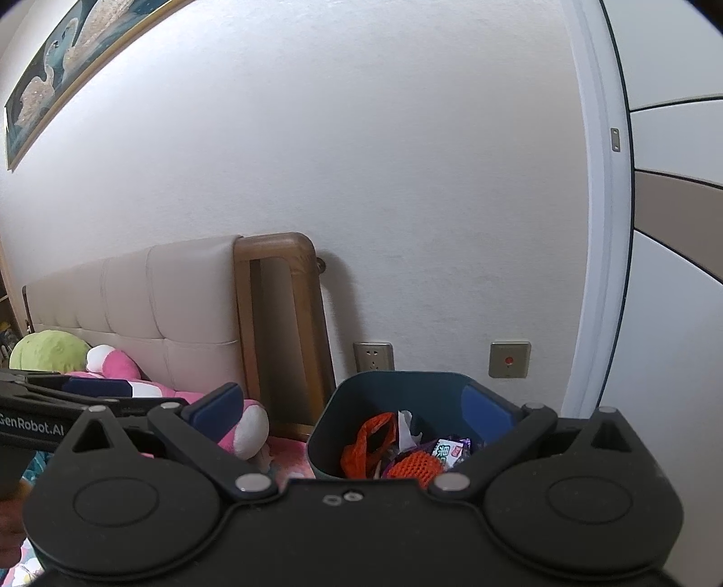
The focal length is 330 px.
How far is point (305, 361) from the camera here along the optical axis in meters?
0.643

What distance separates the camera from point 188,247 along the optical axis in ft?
2.121

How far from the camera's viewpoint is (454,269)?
2.014 ft

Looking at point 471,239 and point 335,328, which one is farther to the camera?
point 335,328

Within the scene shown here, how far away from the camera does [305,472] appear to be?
2.150 ft

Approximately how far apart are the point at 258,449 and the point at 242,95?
72.6cm

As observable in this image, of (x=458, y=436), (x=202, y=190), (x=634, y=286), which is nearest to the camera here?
(x=634, y=286)

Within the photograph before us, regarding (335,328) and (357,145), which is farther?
(335,328)

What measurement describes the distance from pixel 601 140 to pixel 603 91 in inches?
3.44

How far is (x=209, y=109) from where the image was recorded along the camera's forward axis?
0.581 metres

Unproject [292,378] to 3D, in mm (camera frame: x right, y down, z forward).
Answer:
(-150, 169, 764)

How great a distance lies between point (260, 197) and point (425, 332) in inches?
17.11

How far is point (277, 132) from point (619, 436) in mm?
672

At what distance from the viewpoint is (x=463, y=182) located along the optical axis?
1.787 feet

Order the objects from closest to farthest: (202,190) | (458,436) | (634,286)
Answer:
(634,286)
(458,436)
(202,190)

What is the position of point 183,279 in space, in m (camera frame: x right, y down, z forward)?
(-0.369, -0.056, 0.649)

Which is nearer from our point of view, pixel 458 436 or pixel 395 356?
pixel 458 436

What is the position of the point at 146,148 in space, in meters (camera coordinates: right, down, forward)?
(-0.524, -0.392, 0.649)

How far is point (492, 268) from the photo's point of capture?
595mm

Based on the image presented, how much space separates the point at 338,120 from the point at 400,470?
588 millimetres

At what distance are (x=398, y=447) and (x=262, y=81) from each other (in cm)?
72.5

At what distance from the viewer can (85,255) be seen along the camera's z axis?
84.3 cm

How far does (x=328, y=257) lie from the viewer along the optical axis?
0.661 m
